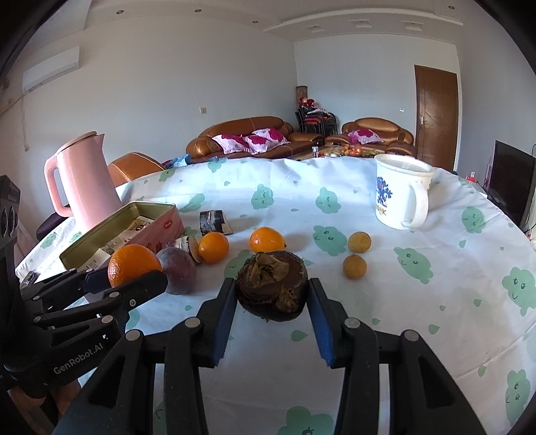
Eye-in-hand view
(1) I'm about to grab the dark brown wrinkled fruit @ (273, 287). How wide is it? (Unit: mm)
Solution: 40 mm.
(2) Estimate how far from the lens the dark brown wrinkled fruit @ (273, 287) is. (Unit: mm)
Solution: 106 mm.
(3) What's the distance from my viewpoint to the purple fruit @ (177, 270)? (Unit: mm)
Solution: 186 mm.
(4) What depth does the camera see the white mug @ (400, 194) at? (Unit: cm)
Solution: 23.9 cm.
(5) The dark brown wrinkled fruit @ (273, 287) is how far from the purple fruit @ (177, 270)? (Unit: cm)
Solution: 12.5 cm.
